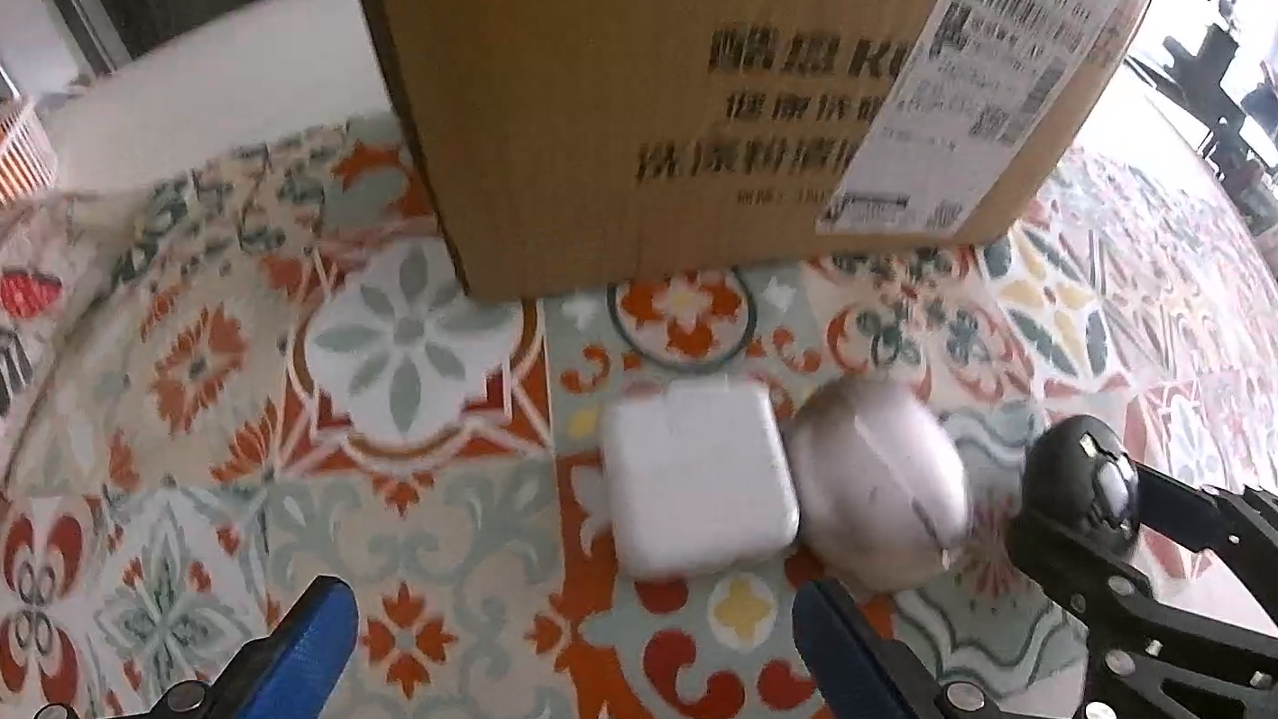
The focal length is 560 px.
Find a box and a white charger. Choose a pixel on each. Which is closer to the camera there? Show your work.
Box: at (648, 48), depth ~ 9.6 cm
White charger: at (698, 480), depth ~ 12.6 cm
Depths: 9.6 < 12.6
Closer to the camera: box
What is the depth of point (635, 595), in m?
0.143
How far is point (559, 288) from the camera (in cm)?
17.4
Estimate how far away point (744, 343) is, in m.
0.172
